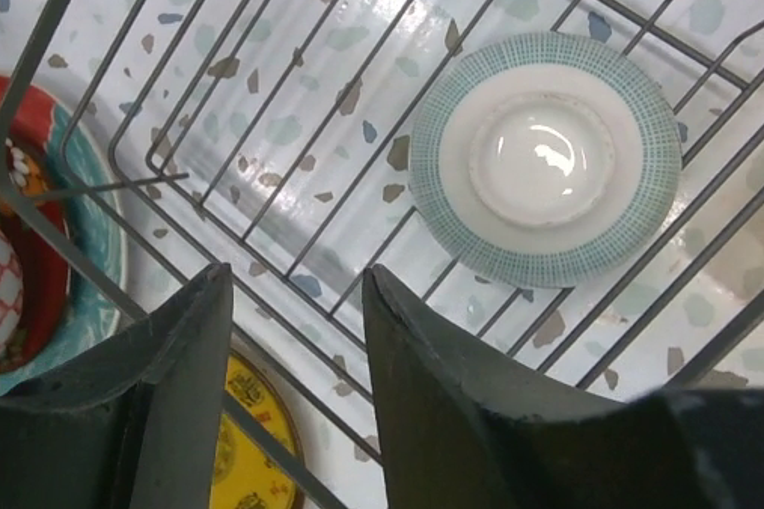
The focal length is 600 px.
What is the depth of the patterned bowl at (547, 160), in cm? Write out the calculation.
True span ≈ 9.9 cm
Edge pixels: (410, 160), (680, 160)
Span in the image = 680 - 410 = 270 px
Depth = focal length · true span / span in the image = 600 · 9.9 / 270 = 22.0 cm
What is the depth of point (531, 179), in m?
0.210
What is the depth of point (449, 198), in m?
0.230
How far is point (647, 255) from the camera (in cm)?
26.7
